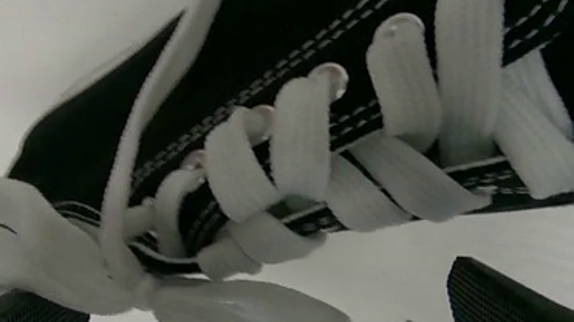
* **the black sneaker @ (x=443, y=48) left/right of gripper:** Right.
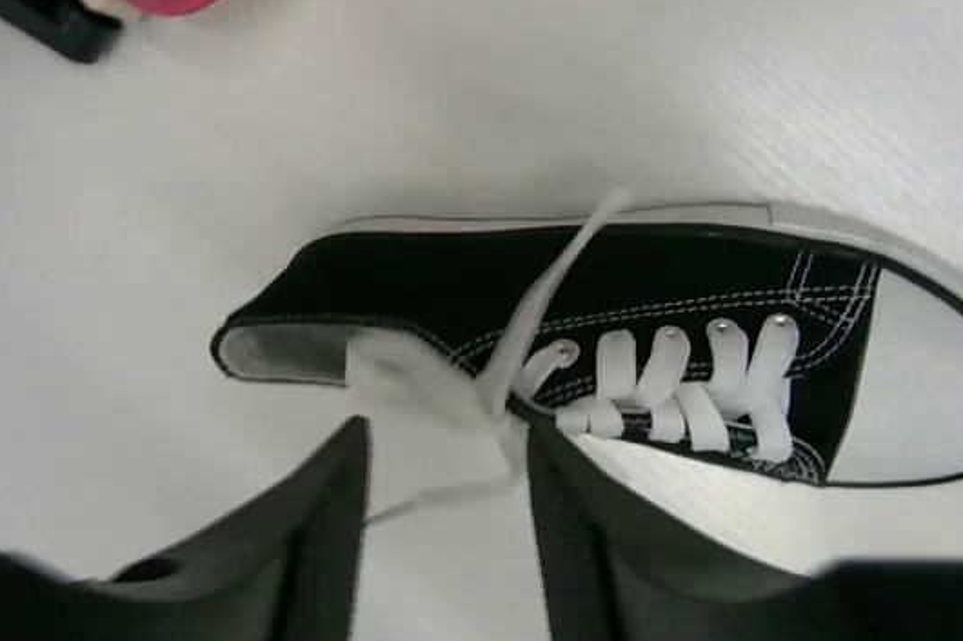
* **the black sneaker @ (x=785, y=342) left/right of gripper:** Right.
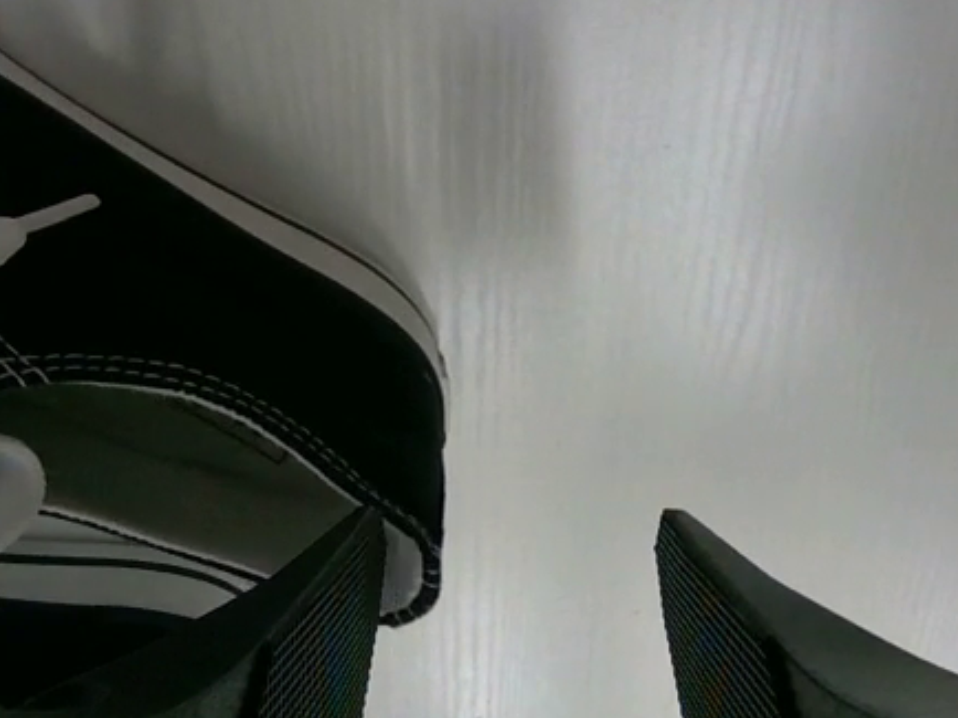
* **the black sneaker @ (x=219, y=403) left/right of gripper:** Left.
